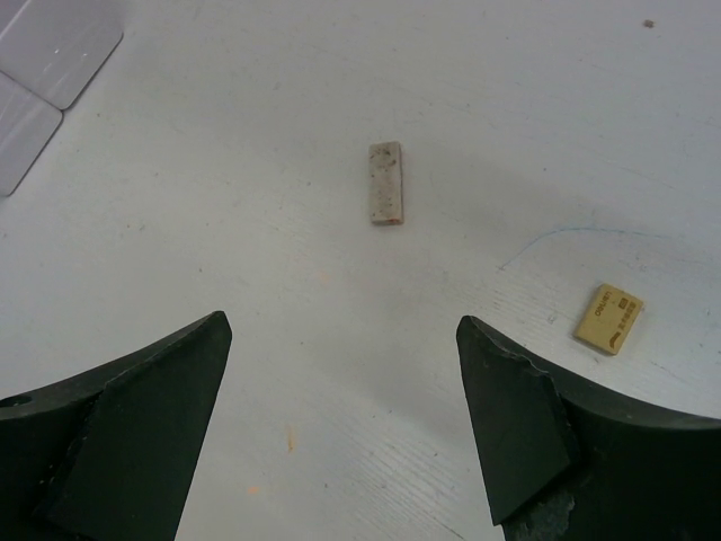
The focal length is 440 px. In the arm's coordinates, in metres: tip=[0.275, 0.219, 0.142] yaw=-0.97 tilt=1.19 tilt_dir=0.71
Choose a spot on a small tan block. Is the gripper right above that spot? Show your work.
Small tan block: at (604, 327)
Spot straight below the gripper: (406, 361)
Error right in the image ≈ 0.108 m
Error up in the image ≈ 0.014 m
Image right, in the arm's axes = (cos(yaw), sin(yaw)) = (cos(-0.97), sin(-0.97)) = (0.565, -0.825)
Image up, in the arm's axes = (-sin(yaw), cos(yaw)) = (0.825, 0.565)
Move = error right × image right + error up × image up = 0.108 × (0.565, -0.825) + 0.014 × (0.825, 0.565) = (0.073, -0.081) m
New position = tip + move = (0.275, 0.219) + (0.073, -0.081) = (0.348, 0.138) m
Length of the move = √(0.073² + (-0.081)²) = 0.109 m
Lined up (within 0.02 m)? 0.109 ≥ 0.02, so no
